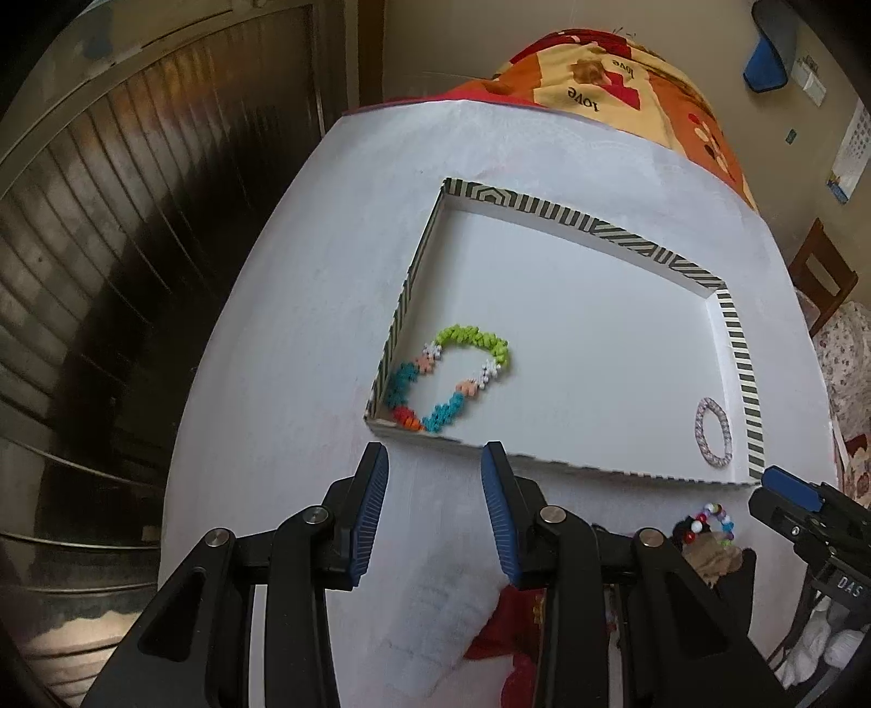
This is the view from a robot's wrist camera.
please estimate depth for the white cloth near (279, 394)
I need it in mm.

205 mm

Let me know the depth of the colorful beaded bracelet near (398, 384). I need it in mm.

210 mm

